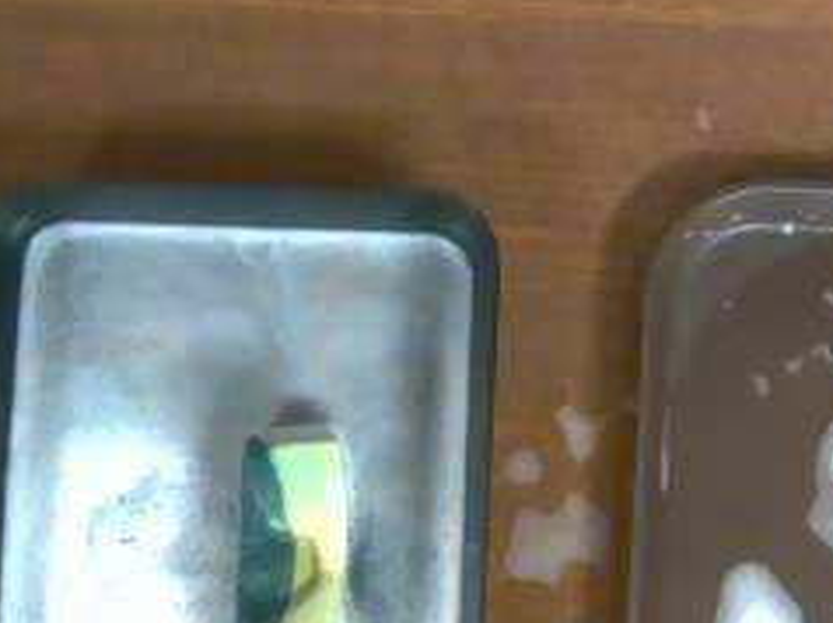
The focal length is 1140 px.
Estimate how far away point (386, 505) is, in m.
0.42
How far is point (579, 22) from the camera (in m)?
0.44
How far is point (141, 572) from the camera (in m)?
0.42
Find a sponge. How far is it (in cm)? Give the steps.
Location: (292, 586)
Edge pixels: (241, 566), (346, 569)
Apparent size = √((346 - 241)² + (569 - 566)²) = 105 px
Physical size ≈ 3.6 cm
Depth = focal length · physical size / apparent size = 1140 · 3.6 / 105 = 39.1 cm
